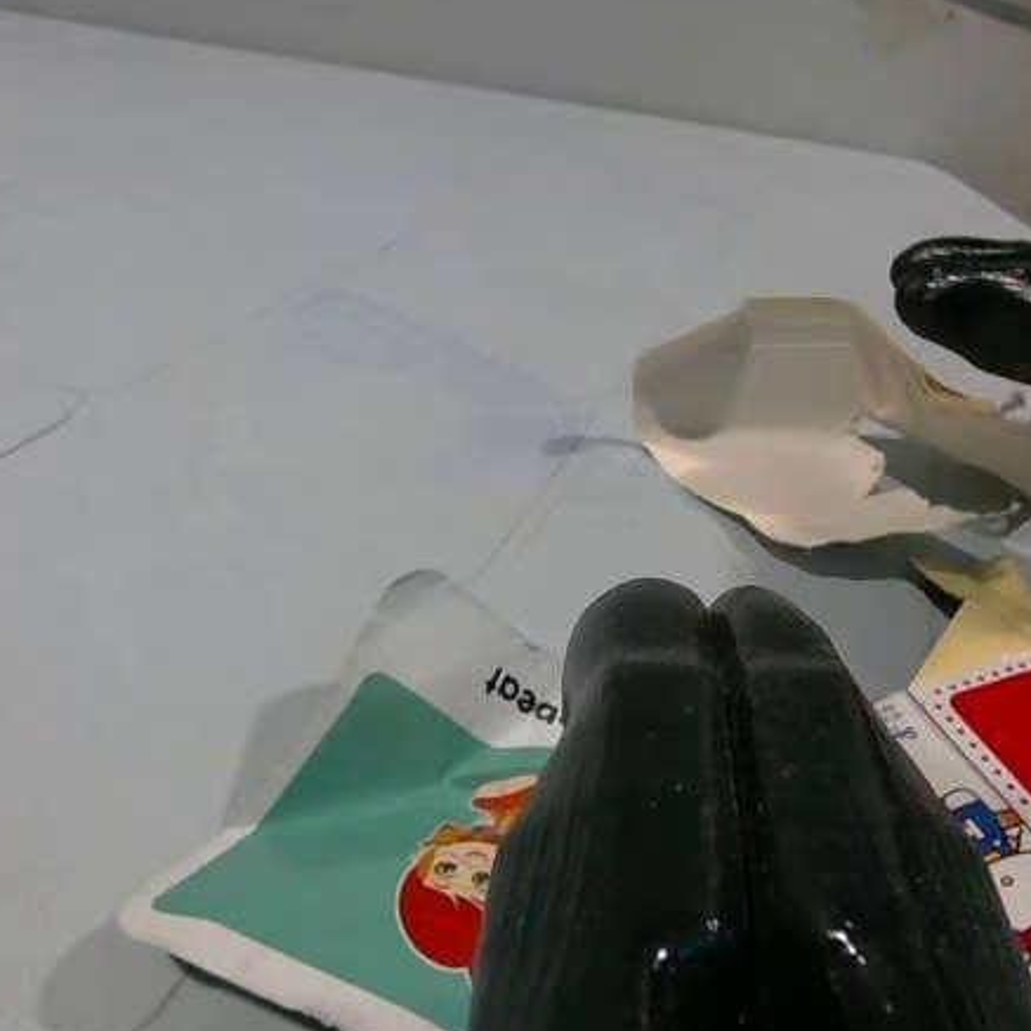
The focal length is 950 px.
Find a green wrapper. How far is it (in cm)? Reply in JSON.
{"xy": [352, 857], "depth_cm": 14.5}
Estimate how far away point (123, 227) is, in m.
0.32
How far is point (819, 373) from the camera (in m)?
0.28
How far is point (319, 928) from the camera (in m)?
0.14
